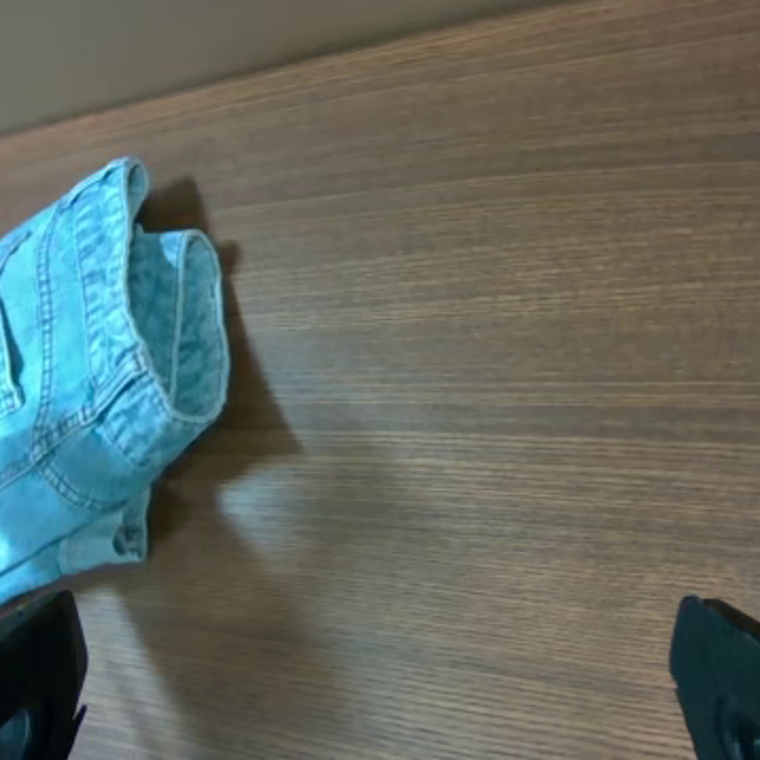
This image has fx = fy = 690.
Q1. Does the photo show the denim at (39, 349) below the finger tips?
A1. no

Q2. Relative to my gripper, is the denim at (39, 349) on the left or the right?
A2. left

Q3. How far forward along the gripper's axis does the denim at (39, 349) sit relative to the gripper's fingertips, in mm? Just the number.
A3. 254

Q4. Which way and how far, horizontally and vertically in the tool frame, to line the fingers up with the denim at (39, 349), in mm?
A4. left 184, down 63

